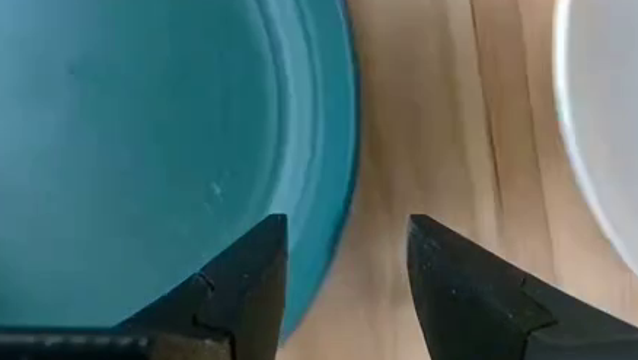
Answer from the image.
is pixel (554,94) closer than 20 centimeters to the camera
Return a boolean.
true
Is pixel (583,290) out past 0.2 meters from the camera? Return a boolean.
false
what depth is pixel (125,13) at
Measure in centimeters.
14.7 centimeters
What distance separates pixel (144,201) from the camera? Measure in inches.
6.4 inches
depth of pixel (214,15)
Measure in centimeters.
14.3 centimeters
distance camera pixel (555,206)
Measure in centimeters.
14.1 centimeters
